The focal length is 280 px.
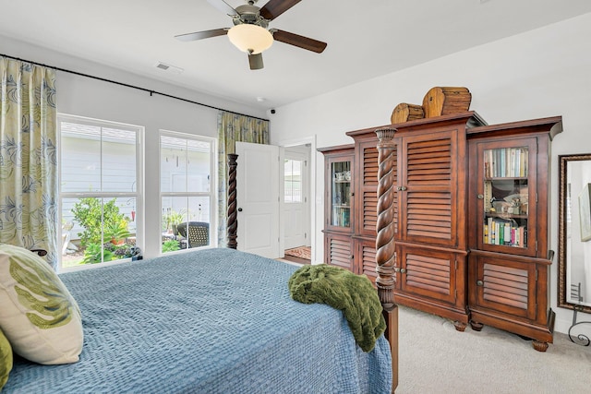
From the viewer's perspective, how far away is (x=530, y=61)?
262cm

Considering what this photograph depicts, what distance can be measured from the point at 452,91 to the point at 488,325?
210cm

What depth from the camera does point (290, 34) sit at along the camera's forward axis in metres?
2.03

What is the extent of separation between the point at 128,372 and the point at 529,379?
236 cm

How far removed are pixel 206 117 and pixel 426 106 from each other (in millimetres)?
3110

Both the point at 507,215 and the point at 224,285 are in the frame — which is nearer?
the point at 224,285

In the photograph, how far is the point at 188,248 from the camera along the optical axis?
4230mm

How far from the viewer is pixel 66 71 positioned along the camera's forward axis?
121 inches

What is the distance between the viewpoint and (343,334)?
134 centimetres

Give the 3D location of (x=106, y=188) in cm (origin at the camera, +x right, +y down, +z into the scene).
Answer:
(-235, -10, 349)

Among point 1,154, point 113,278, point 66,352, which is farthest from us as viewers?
point 1,154

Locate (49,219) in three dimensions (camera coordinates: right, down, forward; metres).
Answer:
(-2.57, 0.23, 2.94)

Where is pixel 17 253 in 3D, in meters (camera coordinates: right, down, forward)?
(-0.93, 0.19, 0.94)

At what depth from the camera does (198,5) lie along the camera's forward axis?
2.26 metres

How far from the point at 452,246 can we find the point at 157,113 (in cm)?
387

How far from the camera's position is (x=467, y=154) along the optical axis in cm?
250

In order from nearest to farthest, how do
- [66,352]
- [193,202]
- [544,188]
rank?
[66,352], [544,188], [193,202]

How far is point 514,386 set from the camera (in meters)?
1.78

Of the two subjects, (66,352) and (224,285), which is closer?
(66,352)

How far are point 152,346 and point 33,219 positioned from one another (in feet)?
9.43

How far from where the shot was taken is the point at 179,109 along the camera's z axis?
13.3ft

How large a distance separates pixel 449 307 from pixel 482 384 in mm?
772
